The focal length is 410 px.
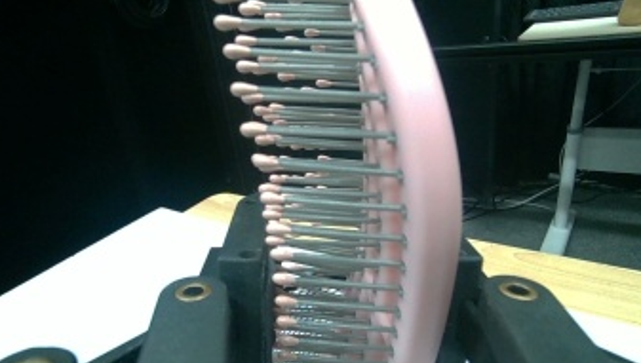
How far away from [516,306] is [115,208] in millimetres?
1314

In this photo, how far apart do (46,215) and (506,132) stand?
5.183 ft

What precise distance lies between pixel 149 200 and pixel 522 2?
1349 mm

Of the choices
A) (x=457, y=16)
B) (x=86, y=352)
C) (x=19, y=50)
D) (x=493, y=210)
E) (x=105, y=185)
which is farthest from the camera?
(x=493, y=210)

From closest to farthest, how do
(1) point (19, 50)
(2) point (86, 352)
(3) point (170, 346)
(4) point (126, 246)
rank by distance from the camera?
(3) point (170, 346) < (2) point (86, 352) < (4) point (126, 246) < (1) point (19, 50)

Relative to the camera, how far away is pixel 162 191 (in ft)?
4.359

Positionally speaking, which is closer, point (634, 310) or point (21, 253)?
point (634, 310)

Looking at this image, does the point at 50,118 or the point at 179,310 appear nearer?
the point at 179,310

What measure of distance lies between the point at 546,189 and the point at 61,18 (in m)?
1.791

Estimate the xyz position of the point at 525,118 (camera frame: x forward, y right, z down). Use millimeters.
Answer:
(1594, 765, -233)

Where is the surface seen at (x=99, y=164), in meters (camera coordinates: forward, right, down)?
(1.150, -0.632, -0.049)

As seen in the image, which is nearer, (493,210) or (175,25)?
(175,25)

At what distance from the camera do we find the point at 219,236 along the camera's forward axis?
0.450 m

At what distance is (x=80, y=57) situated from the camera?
3.487ft

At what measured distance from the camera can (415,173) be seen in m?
0.065

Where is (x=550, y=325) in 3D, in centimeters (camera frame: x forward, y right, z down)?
(6.4, 3.5, 2.2)

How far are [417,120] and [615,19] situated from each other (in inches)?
49.20

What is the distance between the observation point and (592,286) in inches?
13.37

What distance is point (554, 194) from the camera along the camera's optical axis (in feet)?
5.781

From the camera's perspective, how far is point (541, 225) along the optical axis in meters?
1.619

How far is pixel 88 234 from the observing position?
1.151 metres

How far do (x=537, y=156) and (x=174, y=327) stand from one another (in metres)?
1.810

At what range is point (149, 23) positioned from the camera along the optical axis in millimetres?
1198
